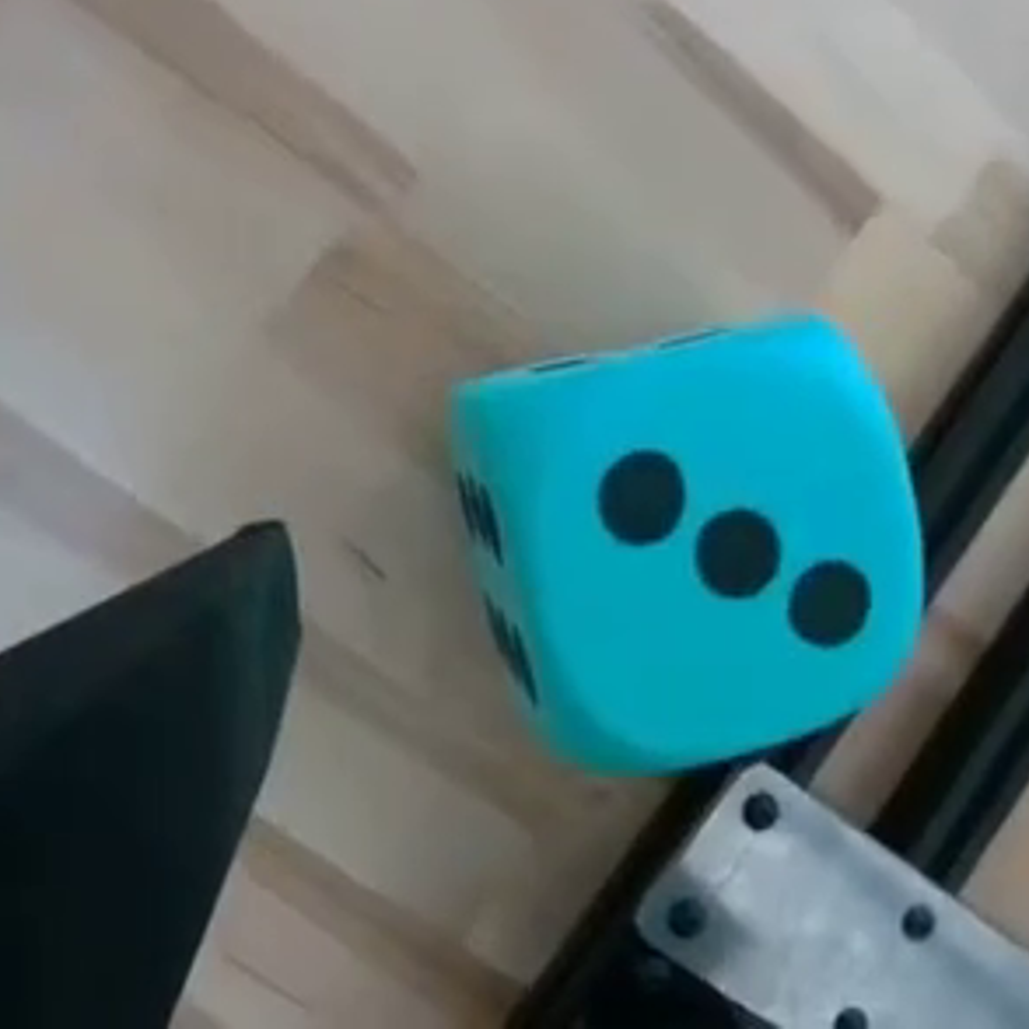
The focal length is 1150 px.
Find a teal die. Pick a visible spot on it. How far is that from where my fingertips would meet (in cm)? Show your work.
Where the fingertips would meet: at (743, 593), depth ≈ 10.9 cm
Teal die: at (691, 516), depth ≈ 21.0 cm
Ahead = object depth − fingertip depth = 21.0 − 10.9 = 10.1 cm
Right of the fingertips ≈ 0.0 cm
Down from the fingertips ≈ 0.3 cm
Straight-line distance = √(ahead² + right² + down²) = √(10.1² + 0.0² + 0.3²) = 10.1 cm
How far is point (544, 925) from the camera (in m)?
0.285
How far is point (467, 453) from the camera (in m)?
0.235
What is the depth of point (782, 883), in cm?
27.6
